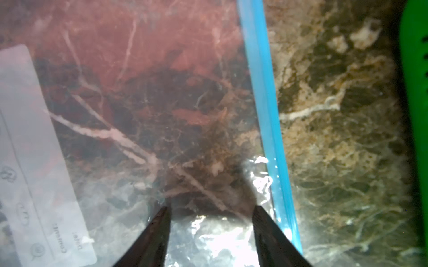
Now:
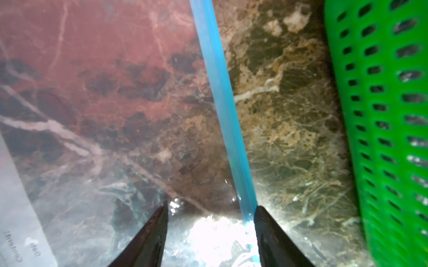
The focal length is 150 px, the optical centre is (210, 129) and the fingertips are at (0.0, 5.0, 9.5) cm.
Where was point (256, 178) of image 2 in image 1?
[308, 197]
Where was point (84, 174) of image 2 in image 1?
[139, 181]
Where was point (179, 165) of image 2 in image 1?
[230, 179]
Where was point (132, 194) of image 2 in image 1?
[184, 203]
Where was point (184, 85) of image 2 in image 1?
[242, 100]
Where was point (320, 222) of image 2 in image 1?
[375, 249]
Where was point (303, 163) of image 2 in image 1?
[360, 186]
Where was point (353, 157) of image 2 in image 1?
[421, 182]
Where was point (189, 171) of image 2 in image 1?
[240, 185]
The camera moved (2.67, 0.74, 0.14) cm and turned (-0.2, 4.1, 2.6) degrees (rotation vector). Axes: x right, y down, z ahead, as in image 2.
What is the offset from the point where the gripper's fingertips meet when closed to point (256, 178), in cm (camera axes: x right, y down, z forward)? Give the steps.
In image 1: (308, 197)
Lens distortion: small
Without the rotation = (308, 197) rotated by (0.2, -4.1, -2.6) degrees = (296, 189)
Parallax in x = 296 - 256 = 40 px
Pixels from centre = 296 - 210 = 86 px
Depth = (focal length * move right - pixels from centre * move ahead) / parallax = (150 * 2.67 - 86 * 0.14) / 40 = (400.5 - 12.04) / 40 = 388.46 / 40 = 9.7 cm
Right of the camera ~ 3.0 cm
Down from the camera ~ 3.0 cm
From the fingertips = (right, down, depth) - fingertips = (3.0, 3.0, 9.7) - (0.0, 5.0, 9.5) = (3.0, -2.0, 0.2) cm
Would the fingertips close on that exact spot? maybe
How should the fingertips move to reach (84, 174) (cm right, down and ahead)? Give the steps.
In image 1: (139, 181)
Lens distortion: small
Without the rotation = (139, 181) rotated by (0.2, -4.1, -2.6) degrees = (128, 186)
Parallax in x = 128 - 84 = 44 px
Pixels from centre = 128 - 210 = -82 px
Depth = (focal length * move right - pixels from centre * move ahead) / parallax = (150 * 2.67 - (-82) * 0.14) / 44 = (400.5 - (-11.48)) / 44 = 411.98 / 44 = 9.4 cm
Right of the camera = (x - centre x) * depth / focal length = (84 - 210) * 9.4 / 150 = -7.9 cm
Down from the camera = (y - centre y) * depth / focal length = (174 - 129) * 9.4 / 150 = 2.8 cm
From the fingertips = (right, down, depth) - fingertips = (-7.9, 2.8, 9.4) - (0.0, 5.0, 9.5) = (-7.9, -2.2, -0.1) cm
Would the fingertips close on that exact spot? no
